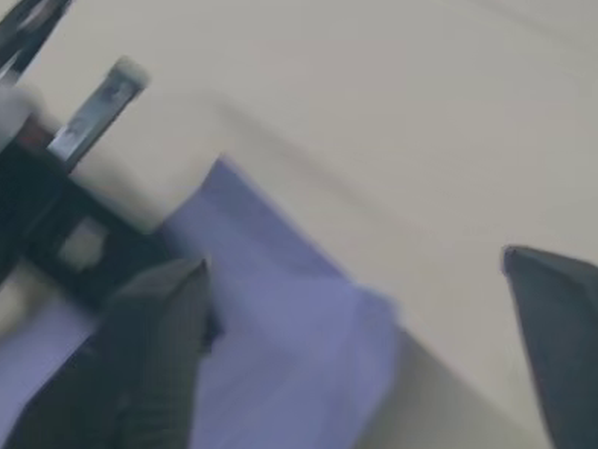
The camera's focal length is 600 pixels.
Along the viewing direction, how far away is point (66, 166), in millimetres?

188 millimetres

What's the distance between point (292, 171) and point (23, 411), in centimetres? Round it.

21 centimetres

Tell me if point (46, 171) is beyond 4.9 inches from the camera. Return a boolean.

true

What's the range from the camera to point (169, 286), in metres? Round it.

0.09 metres

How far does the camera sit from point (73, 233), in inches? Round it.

8 inches

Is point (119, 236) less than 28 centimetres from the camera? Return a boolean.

true

